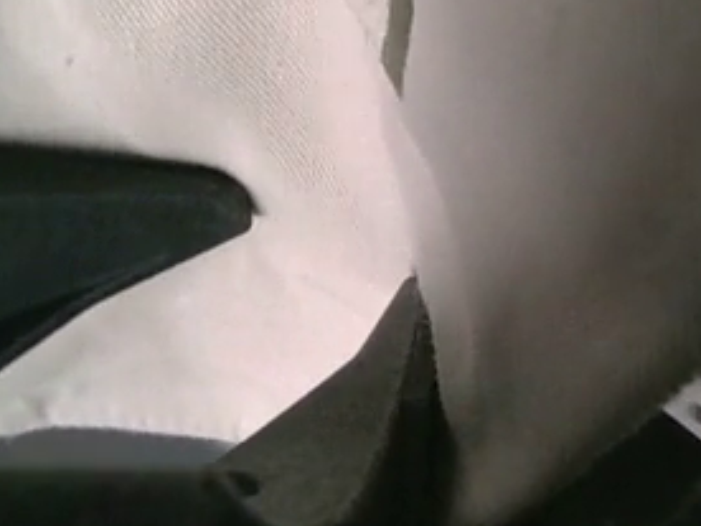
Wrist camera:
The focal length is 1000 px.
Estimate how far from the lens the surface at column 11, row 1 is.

119 mm

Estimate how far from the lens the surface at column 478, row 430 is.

91 mm

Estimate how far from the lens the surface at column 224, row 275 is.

165 mm

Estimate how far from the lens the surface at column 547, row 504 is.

83 mm

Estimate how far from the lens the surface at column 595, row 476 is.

76 mm

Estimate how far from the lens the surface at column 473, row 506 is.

87 mm

